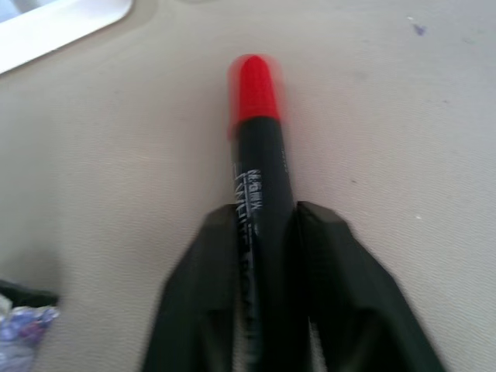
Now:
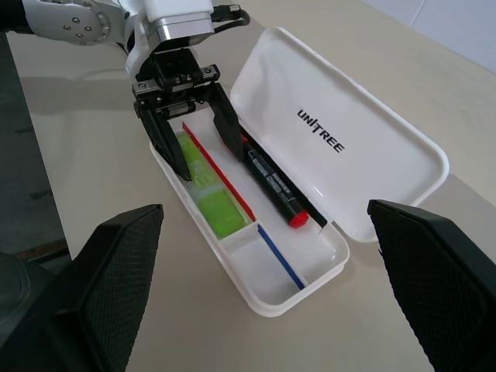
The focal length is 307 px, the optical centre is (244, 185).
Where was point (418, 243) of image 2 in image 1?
on the gripper
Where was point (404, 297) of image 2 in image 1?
on the gripper
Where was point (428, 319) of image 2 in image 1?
on the gripper
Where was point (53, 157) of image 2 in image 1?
out of view
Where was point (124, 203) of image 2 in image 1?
out of view
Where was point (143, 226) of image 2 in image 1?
on the gripper
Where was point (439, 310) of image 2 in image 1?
on the gripper
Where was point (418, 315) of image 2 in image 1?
on the gripper
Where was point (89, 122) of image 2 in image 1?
out of view
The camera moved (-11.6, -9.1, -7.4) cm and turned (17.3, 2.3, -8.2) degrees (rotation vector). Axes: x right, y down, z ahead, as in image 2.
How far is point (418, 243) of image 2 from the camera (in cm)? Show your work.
Match in image 1: it moves with the camera, so can't triangulate
Depth by eye ~ 7.4 cm
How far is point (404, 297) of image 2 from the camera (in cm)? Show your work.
Match in image 1: it moves with the camera, so can't triangulate
Depth by eye ~ 8.2 cm
